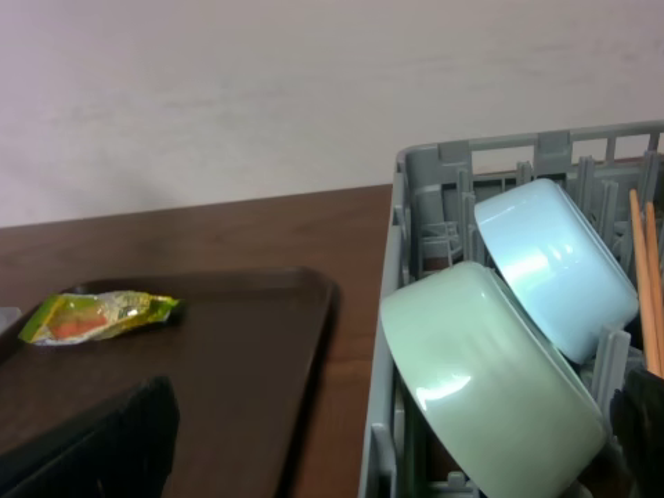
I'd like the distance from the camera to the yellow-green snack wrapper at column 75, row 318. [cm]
40.4 cm

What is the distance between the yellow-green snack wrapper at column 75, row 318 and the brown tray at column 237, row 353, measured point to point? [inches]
6.7 in

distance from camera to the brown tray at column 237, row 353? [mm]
359 mm

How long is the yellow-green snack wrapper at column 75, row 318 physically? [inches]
5.2 in

